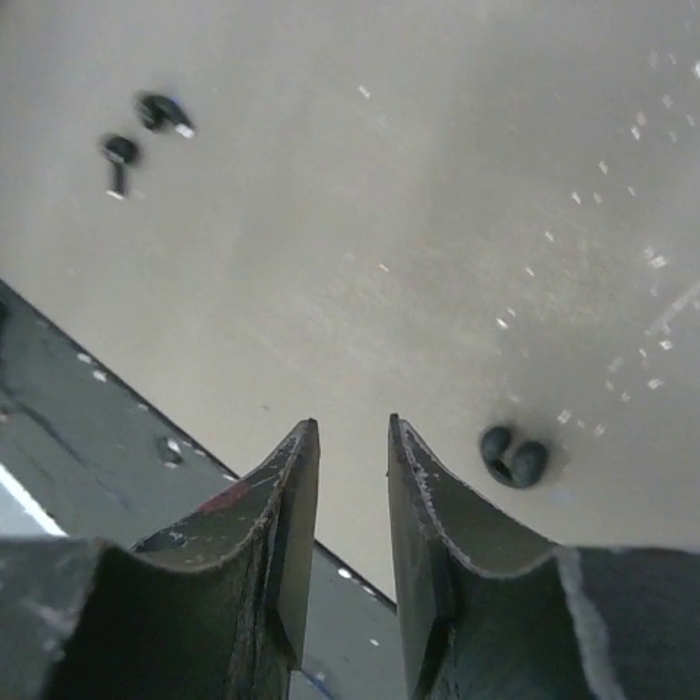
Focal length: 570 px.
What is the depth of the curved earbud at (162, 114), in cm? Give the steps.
Actual size: about 2.6 cm
Opposite edges: (136, 109), (189, 119)
Size in pixels = sqrt((189 - 136)^2 + (119 - 109)^2) = 54 px
Depth = focal length * actual size / size in pixels = 570 * 2.6 / 54 = 27.4 cm
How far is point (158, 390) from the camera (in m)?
0.316
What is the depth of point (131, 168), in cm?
30.6
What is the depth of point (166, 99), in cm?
28.3
